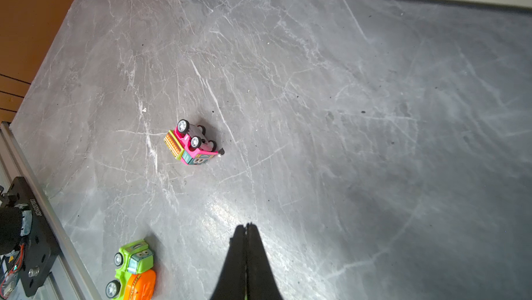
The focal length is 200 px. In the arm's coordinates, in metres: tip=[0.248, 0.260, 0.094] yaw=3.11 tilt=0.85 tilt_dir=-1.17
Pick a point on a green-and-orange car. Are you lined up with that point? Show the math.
Green-and-orange car: pixel (132, 287)
Where the gripper would land, going straight down: (284, 212)
Offset right in the picture ≈ -0.140 m
Offset up in the picture ≈ -0.064 m
Picture right, in the arm's axes = (cos(yaw), sin(yaw)) = (cos(3.11), sin(3.11)) = (-1.000, 0.032)
Picture up, in the arm's axes = (-sin(yaw), cos(yaw)) = (-0.032, -1.000)
Move = offset right × picture right + offset up × picture up = -0.140 × (-1.000, 0.032) + (-0.064) × (-0.032, -1.000) = (0.142, 0.060) m
Target = tip + move = (0.248, 0.260) + (0.142, 0.060) = (0.390, 0.320) m
Distance to move = √(0.142² + 0.060²) = 0.154 m
Lined up (within 0.02 m)? 0.154 ≥ 0.02, so no
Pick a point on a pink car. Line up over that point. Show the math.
Pink car: pixel (188, 144)
Where the gripper would land, going straight down: (284, 212)
Offset right in the picture ≈ -0.083 m
Offset up in the picture ≈ 0.055 m
Picture right, in the arm's axes = (cos(yaw), sin(yaw)) = (cos(3.11), sin(3.11)) = (-1.000, 0.032)
Picture up, in the arm's axes = (-sin(yaw), cos(yaw)) = (-0.032, -1.000)
Move = offset right × picture right + offset up × picture up = -0.083 × (-1.000, 0.032) + 0.055 × (-0.032, -1.000) = (0.081, -0.058) m
Target = tip + move = (0.248, 0.260) + (0.081, -0.058) = (0.329, 0.202) m
Distance to move = √(0.081² + (-0.058)²) = 0.100 m
Lined up to begin with (within 0.02 m)? 0.100 ≥ 0.02, so no
